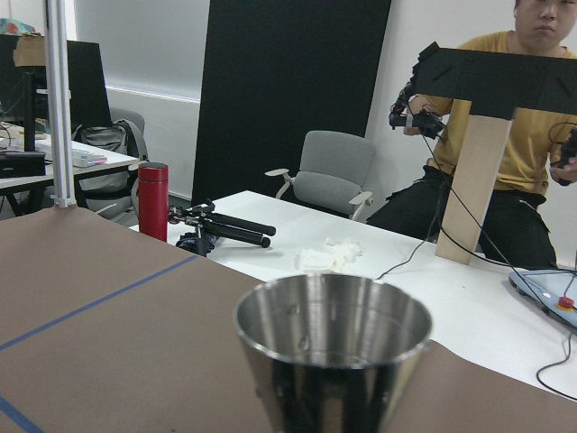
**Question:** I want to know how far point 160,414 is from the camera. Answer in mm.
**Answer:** roughly 448 millimetres

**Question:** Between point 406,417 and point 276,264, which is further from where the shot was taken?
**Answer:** point 276,264

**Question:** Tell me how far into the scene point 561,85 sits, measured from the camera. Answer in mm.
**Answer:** roughly 941 millimetres

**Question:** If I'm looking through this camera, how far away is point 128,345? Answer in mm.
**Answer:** roughly 546 millimetres

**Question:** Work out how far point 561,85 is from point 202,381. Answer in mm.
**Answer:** roughly 977 millimetres

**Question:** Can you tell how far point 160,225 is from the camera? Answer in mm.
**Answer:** roughly 950 millimetres

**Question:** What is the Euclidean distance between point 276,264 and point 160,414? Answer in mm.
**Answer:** roughly 599 millimetres

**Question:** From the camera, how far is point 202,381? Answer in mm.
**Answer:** roughly 500 millimetres

